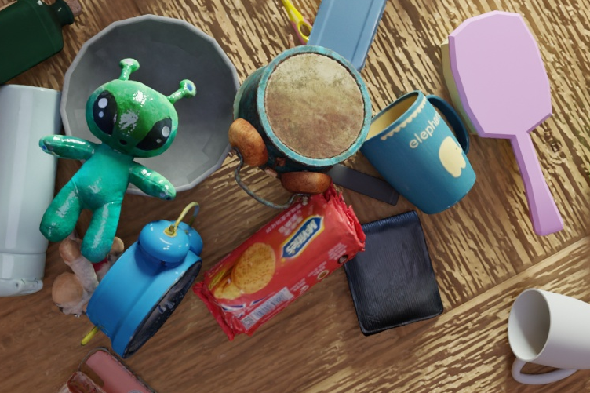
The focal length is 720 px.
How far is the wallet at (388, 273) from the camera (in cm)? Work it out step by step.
Edge pixels: (375, 221), (404, 325)
Real size across the view: about 11.0 cm
Size in pixels = sqrt((404 - 375)^2 + (325 - 221)^2) = 108 px
Distance from the camera = focal length * real size / size in pixels = 720 * 11.0 / 108 = 73.3 cm
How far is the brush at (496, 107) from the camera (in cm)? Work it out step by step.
Edge pixels: (474, 17), (547, 235)
Real size across the view: about 23.4 cm
Size in pixels = sqrt((547 - 474)^2 + (235 - 17)^2) = 230 px
Distance from the camera = focal length * real size / size in pixels = 720 * 23.4 / 230 = 73.3 cm
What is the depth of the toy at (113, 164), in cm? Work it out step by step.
Edge pixels: (40, 232), (194, 84)
Real size across the view: about 19.7 cm
Size in pixels = sqrt((194 - 40)^2 + (232 - 84)^2) = 214 px
Distance from the camera = focal length * real size / size in pixels = 720 * 19.7 / 214 = 66.3 cm
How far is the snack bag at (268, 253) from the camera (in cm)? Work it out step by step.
Edge pixels: (211, 313), (352, 208)
Real size across the view: about 17.1 cm
Size in pixels = sqrt((352 - 211)^2 + (313 - 208)^2) = 176 px
Distance from the camera = focal length * real size / size in pixels = 720 * 17.1 / 176 = 70.0 cm
